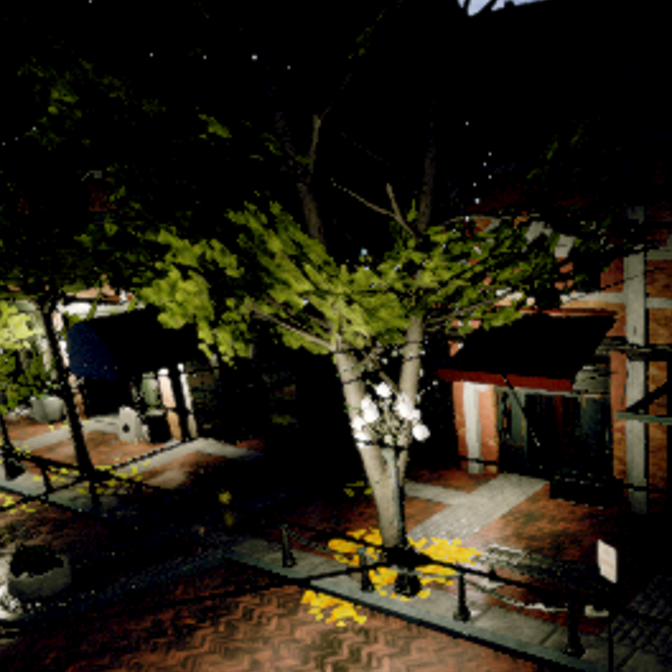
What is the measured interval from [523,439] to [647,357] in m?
4.09

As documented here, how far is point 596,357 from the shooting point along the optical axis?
1606 centimetres

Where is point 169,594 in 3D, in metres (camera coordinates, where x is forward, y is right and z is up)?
(15.01, -3.00, -4.77)

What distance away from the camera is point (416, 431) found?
40.6 ft

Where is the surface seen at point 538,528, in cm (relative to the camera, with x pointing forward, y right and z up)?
(1518, 396, -375)

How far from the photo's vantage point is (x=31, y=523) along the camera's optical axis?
1960 cm

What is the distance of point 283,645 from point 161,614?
2.72m

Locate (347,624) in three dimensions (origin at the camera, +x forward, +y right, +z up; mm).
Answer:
(12959, 195, -4749)

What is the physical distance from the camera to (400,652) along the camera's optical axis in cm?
1190

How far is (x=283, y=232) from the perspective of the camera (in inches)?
470

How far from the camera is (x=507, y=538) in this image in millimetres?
14936

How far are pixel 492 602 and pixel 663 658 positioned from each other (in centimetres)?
305

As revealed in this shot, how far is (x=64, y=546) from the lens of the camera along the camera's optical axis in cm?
1798

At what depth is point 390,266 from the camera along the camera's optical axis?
11.8m

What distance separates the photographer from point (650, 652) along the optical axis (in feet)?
34.8
